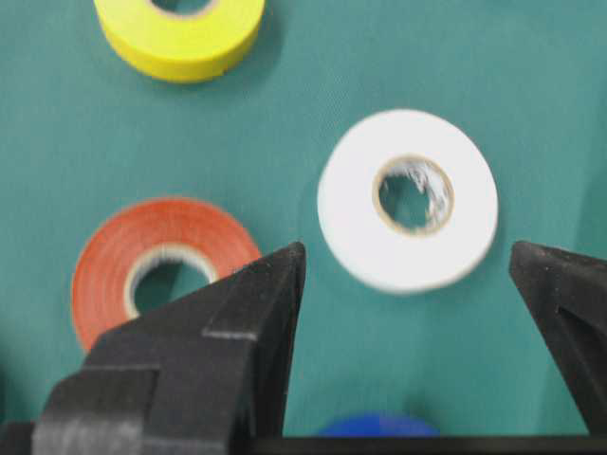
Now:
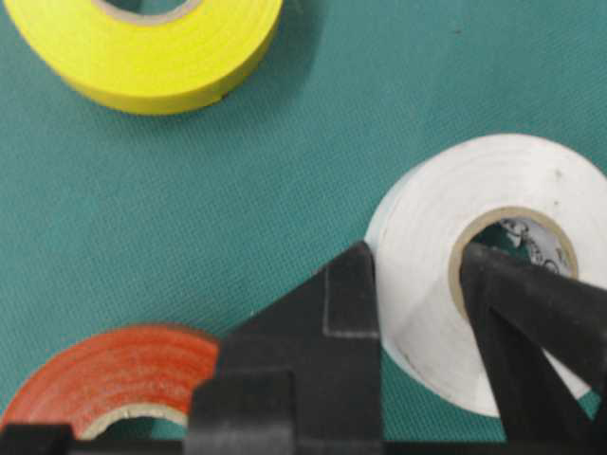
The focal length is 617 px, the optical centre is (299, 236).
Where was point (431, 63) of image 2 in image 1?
[356, 58]
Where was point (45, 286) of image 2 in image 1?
[106, 184]
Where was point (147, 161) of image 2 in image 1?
[175, 110]
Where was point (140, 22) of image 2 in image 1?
[176, 17]
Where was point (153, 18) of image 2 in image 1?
[183, 16]
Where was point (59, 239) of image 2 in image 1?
[117, 155]
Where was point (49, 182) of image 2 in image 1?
[112, 120]
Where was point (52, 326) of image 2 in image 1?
[111, 209]
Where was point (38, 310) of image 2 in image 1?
[102, 199]
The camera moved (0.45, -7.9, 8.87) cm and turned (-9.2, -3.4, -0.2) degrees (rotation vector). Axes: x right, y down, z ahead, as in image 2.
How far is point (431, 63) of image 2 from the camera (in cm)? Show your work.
Match in image 1: (356, 58)
Lens distortion: small
Without the rotation = (356, 58) rotated by (9.2, 3.4, 0.2) degrees = (399, -57)
Parallax in y = -57 - 63 = -120 px
Pixels from centre = -57 - 236 = -293 px
Depth = (focal length * move down - pixels from centre * move ahead) / parallax = (617 * (-7.9) - (-293) * 8.87) / (-120) = (-4874.3 - (-2598.91)) / (-120) = -2275.39 / (-120) = 19.0 cm
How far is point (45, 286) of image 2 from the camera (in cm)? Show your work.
Match in image 1: (106, 184)
Lens distortion: small
Without the rotation = (106, 184) rotated by (9.2, 3.4, 0.2) degrees = (141, 83)
Parallax in y = 83 - 286 = -203 px
Pixels from centre = 83 - 236 = -153 px
Depth = (focal length * move down - pixels from centre * move ahead) / parallax = (617 * (-7.9) - (-153) * 8.87) / (-203) = (-4874.3 - (-1357.11)) / (-203) = -3517.19 / (-203) = 17.3 cm
